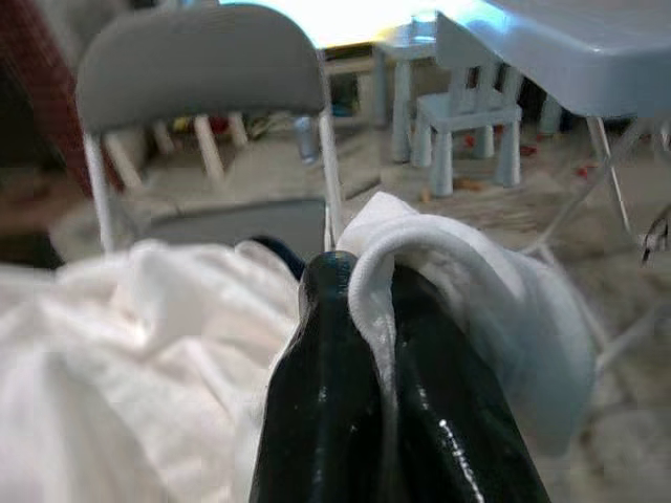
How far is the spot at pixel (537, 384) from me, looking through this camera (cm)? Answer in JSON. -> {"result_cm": 7.7}
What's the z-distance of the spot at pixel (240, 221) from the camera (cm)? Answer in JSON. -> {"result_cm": 81.1}
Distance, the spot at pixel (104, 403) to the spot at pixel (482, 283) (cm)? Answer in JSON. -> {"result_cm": 12.5}
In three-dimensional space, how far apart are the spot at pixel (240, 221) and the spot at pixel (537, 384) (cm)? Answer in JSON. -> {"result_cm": 77.1}
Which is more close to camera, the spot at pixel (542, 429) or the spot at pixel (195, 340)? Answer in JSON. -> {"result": "spot at pixel (542, 429)"}
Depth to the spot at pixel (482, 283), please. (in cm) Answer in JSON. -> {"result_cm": 7.2}
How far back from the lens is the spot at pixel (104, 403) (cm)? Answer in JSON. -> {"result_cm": 13.5}
